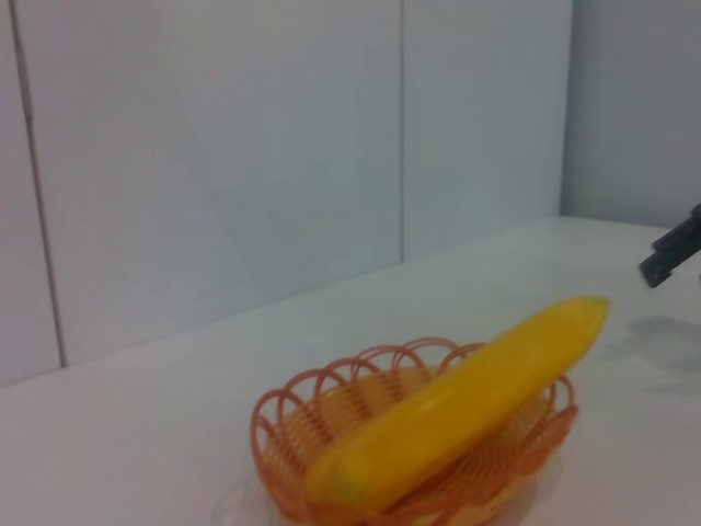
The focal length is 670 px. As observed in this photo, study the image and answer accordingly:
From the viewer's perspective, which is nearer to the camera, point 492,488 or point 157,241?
point 492,488

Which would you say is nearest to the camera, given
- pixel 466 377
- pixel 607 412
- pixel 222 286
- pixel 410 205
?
pixel 466 377

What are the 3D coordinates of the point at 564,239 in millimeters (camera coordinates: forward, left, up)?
(878, -290, 35)

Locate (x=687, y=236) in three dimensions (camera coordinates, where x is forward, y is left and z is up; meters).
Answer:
(0.477, -0.244, 0.021)

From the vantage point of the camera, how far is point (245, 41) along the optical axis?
561 mm

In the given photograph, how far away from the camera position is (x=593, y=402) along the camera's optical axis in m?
0.431

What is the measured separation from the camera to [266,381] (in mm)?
474

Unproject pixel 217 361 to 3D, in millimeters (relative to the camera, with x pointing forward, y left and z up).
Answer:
(514, 96, -73)

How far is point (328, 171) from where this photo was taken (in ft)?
2.159

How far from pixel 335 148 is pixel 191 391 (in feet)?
0.985

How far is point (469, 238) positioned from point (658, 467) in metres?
0.527

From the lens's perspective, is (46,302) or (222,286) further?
(222,286)

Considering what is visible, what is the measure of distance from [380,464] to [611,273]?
0.509 metres

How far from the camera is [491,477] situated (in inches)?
13.11

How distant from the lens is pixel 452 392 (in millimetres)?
325

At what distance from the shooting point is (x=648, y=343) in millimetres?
525

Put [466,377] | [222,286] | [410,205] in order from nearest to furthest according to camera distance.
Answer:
[466,377]
[222,286]
[410,205]

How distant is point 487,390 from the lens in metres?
0.327

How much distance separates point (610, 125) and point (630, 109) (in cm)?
3.4

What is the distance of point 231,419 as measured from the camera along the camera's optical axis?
423mm

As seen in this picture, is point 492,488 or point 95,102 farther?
point 95,102

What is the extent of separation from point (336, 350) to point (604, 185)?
2.073ft

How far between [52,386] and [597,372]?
15.20 inches
